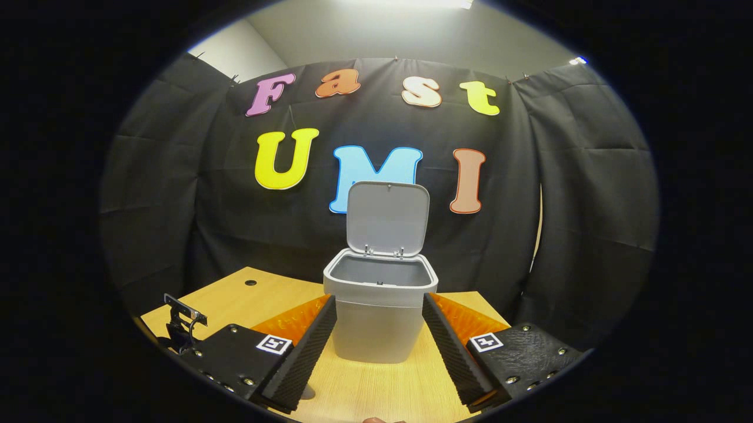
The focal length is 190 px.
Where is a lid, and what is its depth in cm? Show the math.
Position in the image: (388, 204)
Edges: (346, 215), (427, 221)
Span in the image = sqrt((427 - 346)**2 + (221 - 215)**2) = 81 px
Real span ~ 19.2 cm
Distance from the camera = focal length * real span / span in the image = 190 * 19.2 / 81 = 45.0 cm
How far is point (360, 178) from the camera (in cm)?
69.5
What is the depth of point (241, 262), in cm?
74.2
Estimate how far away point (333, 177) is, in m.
0.703
